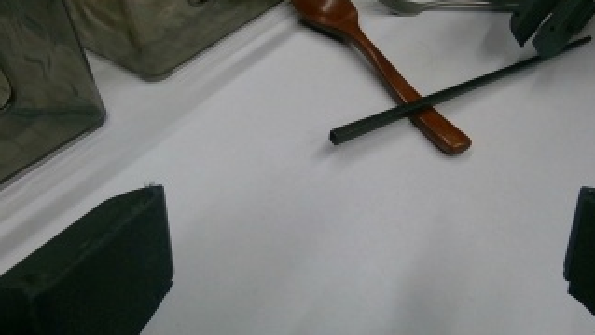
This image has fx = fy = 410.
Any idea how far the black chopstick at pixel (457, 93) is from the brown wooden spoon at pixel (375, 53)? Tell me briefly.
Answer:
Just about 0.054 metres.
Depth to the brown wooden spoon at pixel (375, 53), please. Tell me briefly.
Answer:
Estimated at 0.238 metres.
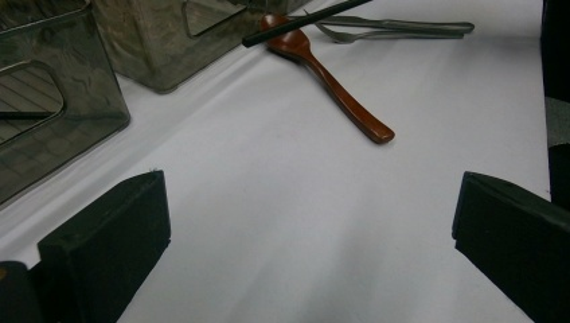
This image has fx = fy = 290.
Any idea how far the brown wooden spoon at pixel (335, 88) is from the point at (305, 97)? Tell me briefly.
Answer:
Just about 0.024 metres.
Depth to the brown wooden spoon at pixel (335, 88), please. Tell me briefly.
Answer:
Estimated at 0.228 metres.
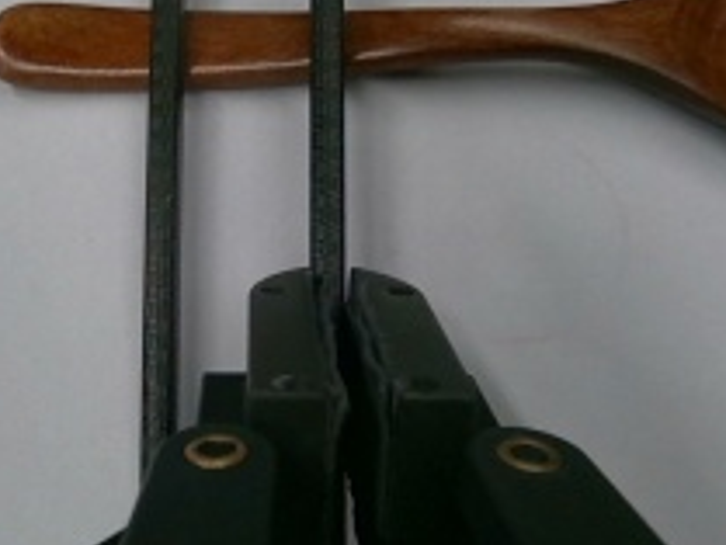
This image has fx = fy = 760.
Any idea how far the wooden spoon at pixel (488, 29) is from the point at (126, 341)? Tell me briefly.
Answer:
Just about 0.079 metres.
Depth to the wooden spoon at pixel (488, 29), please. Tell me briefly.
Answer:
Estimated at 0.129 metres.
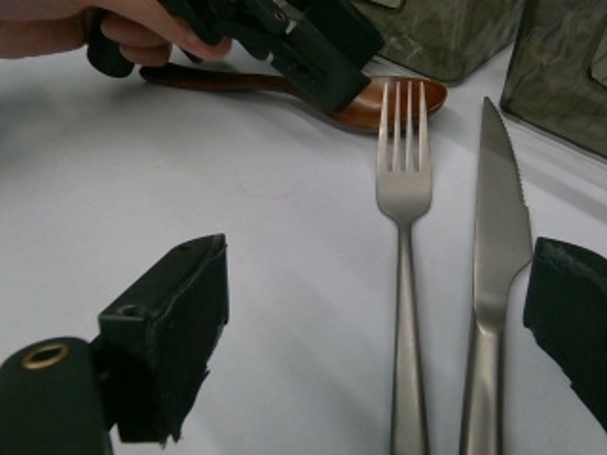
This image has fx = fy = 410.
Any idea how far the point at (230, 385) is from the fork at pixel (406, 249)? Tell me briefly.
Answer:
Just about 0.079 metres.
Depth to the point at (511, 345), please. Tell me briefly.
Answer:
Estimated at 0.129 metres.
